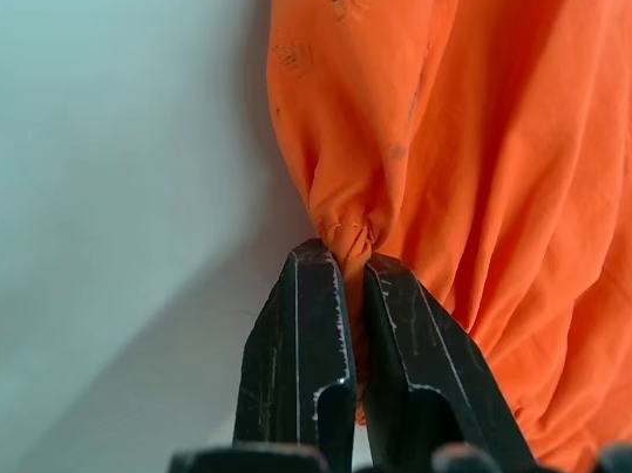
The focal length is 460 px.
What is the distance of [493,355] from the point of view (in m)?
0.115

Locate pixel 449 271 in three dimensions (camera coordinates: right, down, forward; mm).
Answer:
(29, 7, 100)

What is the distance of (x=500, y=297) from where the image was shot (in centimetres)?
10.8

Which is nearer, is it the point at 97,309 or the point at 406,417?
the point at 406,417

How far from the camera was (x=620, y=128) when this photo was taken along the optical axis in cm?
12.7

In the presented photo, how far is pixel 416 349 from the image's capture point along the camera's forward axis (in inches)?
2.60

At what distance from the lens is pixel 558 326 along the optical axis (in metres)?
0.127

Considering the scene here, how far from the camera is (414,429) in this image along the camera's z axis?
63 mm

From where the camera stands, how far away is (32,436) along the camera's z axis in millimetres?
94

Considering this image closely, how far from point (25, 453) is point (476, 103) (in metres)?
0.122

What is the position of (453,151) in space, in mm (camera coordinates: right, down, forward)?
(30, -19, 103)

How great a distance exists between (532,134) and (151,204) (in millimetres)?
84

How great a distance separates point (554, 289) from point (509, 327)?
1.6 centimetres

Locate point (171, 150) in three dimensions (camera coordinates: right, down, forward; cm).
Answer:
(-2.9, -1.7, 9.3)

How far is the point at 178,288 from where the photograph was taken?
0.100 m

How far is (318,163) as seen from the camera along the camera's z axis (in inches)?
3.42

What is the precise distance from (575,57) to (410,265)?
2.32 inches

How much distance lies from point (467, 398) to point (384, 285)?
22mm

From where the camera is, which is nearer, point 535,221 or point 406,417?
point 406,417

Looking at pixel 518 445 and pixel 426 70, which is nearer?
pixel 518 445

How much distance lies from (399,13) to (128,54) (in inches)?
1.98
